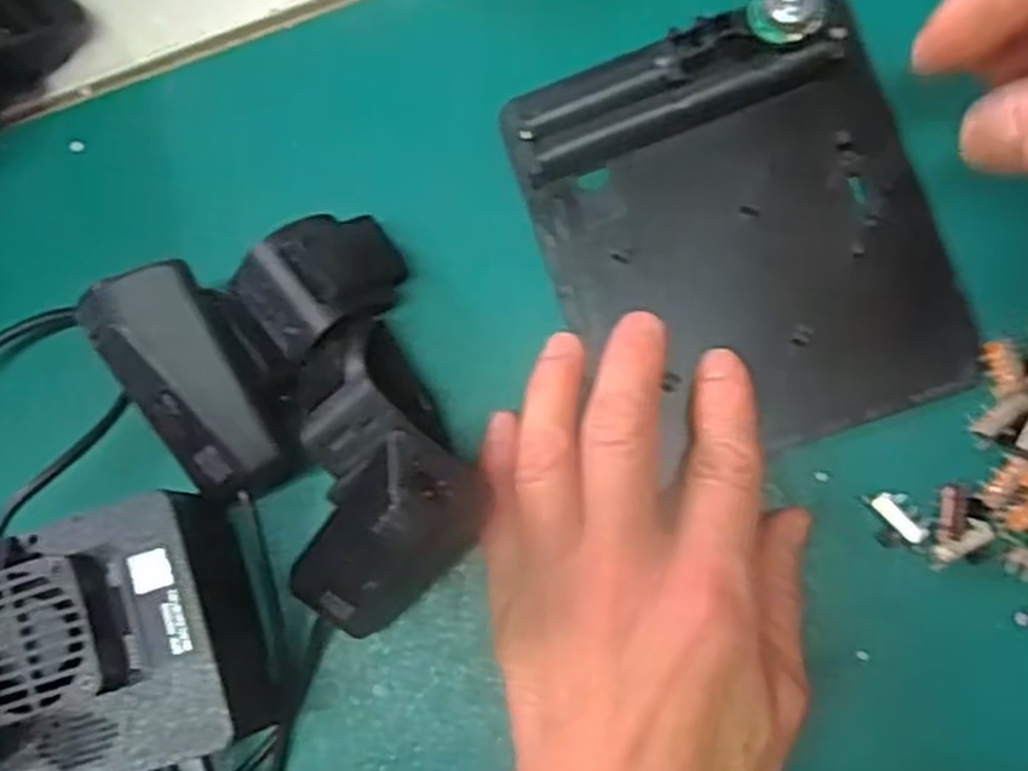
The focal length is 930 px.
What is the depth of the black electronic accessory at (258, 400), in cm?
26.6
